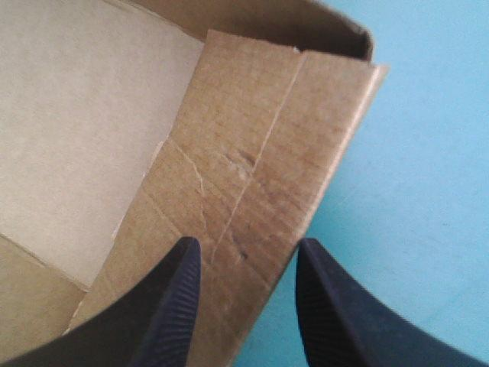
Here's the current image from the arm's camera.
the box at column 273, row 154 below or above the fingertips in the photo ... above
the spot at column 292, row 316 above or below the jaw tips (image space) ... below
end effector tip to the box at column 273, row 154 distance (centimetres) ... 4
